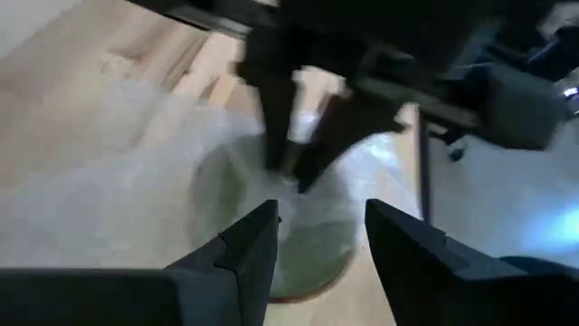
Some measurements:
Would you say the surface at x=481, y=190 lies more than 3000 mm from where the camera is? True or false?

False.

Does the surface at x=172, y=146 or the surface at x=545, y=205 sit farther from the camera?

The surface at x=545, y=205.

I want to know how far the surface at x=155, y=65 is from the camera.

Around 300 mm.

Along the viewing direction, how far away is the surface at x=409, y=233?

Around 77 mm.

Estimate the distance between the camera and the surface at x=350, y=234.

Around 171 mm.

